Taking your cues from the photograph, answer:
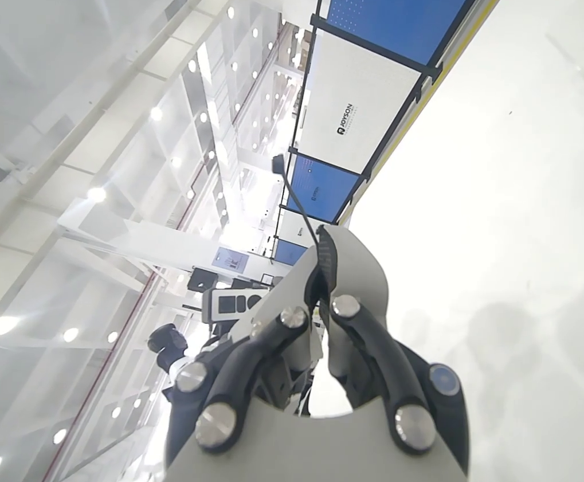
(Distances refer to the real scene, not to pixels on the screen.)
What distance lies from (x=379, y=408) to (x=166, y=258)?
428.9cm

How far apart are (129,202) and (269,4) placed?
4587 mm

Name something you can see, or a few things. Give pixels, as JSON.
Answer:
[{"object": "black zip tie strand", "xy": [298, 200]}]

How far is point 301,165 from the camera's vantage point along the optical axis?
2.73m

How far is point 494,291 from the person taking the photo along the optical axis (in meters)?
0.18

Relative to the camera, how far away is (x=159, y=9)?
4.44m

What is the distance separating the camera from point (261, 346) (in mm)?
83

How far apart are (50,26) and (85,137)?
1161 millimetres

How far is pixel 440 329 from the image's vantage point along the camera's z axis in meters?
0.23

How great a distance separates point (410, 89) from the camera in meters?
1.71

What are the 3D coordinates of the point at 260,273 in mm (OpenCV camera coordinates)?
(-428, 498, 3993)

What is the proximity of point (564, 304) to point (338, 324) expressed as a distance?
0.15m

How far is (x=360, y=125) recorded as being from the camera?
6.872 feet

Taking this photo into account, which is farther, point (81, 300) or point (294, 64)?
point (294, 64)

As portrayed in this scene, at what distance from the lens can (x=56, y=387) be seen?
14.342 ft

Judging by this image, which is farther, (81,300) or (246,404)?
(81,300)

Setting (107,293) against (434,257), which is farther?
(107,293)

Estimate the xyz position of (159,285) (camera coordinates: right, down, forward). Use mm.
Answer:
(-2296, 812, 5071)
